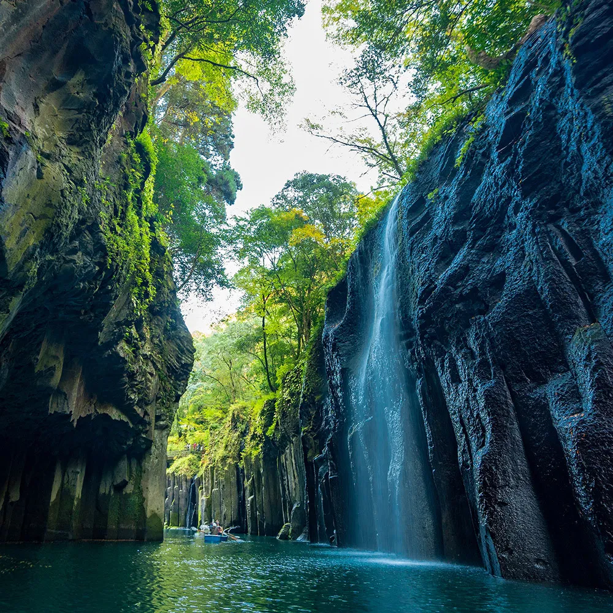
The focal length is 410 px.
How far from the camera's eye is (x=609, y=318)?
539 centimetres

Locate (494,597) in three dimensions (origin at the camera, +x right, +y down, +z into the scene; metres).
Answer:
(2.12, 3.29, 4.63)

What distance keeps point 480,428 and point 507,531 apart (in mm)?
1582

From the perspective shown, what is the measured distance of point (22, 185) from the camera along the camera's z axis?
18.1ft

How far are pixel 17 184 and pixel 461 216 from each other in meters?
8.06

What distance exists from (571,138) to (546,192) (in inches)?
32.9

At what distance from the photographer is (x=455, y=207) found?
9.08 meters

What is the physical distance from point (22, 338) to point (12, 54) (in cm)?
537

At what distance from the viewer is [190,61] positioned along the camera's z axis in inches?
640

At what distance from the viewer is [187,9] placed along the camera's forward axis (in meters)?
12.1

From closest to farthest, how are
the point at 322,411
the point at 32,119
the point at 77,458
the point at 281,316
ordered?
the point at 32,119 → the point at 77,458 → the point at 322,411 → the point at 281,316

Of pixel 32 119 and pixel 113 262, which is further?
pixel 113 262

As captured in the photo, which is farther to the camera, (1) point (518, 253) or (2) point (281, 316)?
(2) point (281, 316)

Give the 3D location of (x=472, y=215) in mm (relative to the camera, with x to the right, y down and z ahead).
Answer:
(3454, -1889, 8500)

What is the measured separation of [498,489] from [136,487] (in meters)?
13.0

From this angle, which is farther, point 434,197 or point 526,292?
point 434,197

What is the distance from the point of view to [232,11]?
1193cm

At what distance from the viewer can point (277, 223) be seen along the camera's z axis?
80.4 feet

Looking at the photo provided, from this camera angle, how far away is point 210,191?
93.9 ft

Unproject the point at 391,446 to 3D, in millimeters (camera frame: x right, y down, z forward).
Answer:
(2337, 3855, 11273)

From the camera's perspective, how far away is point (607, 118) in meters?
5.57

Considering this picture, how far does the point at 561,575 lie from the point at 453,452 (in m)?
3.12

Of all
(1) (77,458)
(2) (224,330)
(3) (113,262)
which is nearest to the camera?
(3) (113,262)
